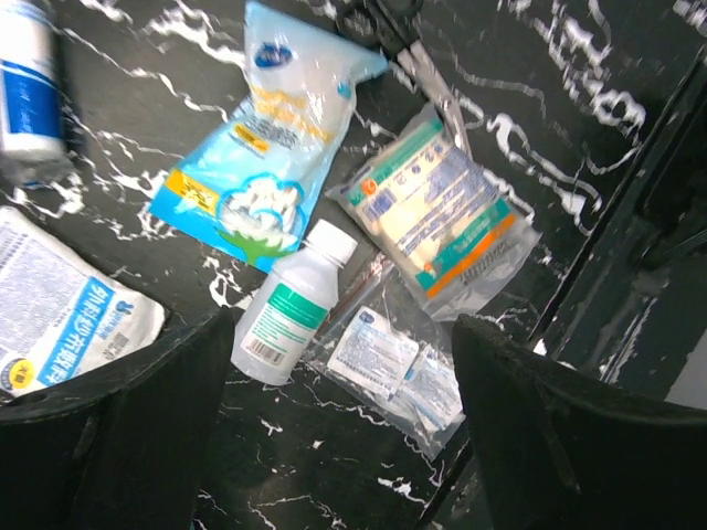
Q1. Say which is more distant from the camera: the point at (181,465) or the point at (96,225).
A1. My answer is the point at (96,225).

Q2. Say which is more distant from the camera: the point at (641,181) or the point at (320,40).
A2. My answer is the point at (641,181).

Q3. Estimate how far from the lens the point at (573,261) is. I need it in cm.
A3. The depth is 31.8 cm.

Q4. How far from the camera would you say the point at (375,456) is? I need it in cm.
A4. The camera is 30.7 cm from the point at (375,456).

Q5. the point at (354,236) further than 16 cm from cam
True or false?
A5. true

